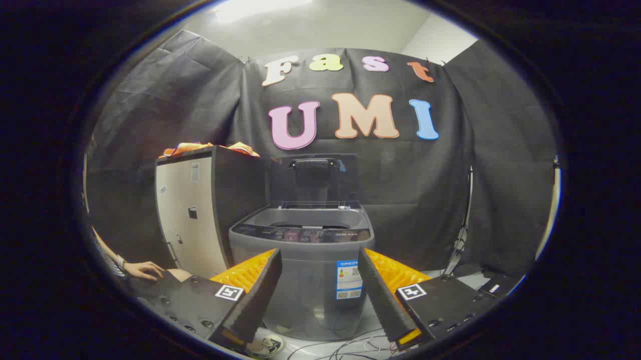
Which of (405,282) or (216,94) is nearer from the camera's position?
(405,282)

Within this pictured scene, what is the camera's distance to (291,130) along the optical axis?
89.5 cm

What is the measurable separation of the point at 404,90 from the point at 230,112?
1.177 m

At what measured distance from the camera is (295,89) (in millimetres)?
879

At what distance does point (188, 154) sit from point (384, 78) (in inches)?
47.63

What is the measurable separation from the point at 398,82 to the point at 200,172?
1.258m

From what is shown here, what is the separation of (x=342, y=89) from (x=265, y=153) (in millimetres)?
669

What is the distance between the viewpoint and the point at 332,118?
853mm

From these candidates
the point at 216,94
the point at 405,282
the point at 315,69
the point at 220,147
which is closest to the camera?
the point at 405,282

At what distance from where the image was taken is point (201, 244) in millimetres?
435

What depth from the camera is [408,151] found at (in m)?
0.839

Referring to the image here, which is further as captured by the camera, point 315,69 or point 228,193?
point 315,69

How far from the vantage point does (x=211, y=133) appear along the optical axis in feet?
2.583

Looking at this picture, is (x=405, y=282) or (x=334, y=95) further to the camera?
(x=334, y=95)

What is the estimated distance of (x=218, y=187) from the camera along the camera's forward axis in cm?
41.6

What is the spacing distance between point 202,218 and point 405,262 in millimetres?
1152

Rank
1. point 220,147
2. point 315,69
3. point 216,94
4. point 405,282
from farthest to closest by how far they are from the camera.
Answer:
1. point 315,69
2. point 216,94
3. point 220,147
4. point 405,282

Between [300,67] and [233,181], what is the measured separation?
1060 mm

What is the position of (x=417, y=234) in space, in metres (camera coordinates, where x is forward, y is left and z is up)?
(0.867, -0.585, -0.346)

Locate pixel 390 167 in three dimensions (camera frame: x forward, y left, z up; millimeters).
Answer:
(853, -366, 123)

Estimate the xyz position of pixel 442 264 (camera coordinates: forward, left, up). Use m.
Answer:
(0.875, -0.908, -0.686)

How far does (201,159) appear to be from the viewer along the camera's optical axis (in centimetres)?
41.3

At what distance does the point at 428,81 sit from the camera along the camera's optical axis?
798 millimetres
